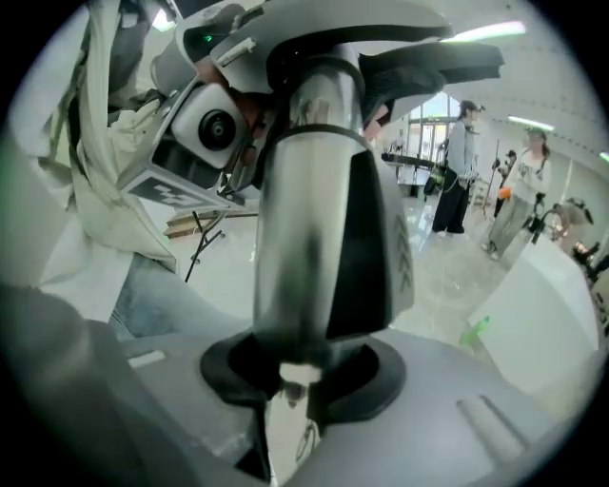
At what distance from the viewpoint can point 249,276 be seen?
1.13m

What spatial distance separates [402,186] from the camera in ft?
8.43

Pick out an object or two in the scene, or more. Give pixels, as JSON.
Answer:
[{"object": "metal wand", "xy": [310, 209]}]
